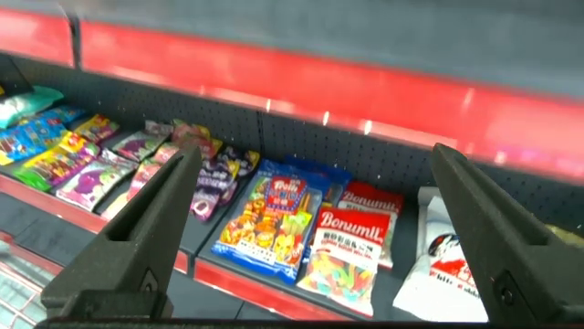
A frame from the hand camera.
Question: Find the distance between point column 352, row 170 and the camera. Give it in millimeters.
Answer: 681

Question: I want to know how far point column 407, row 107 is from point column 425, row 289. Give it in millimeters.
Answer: 398

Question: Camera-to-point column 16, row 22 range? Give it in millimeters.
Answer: 287

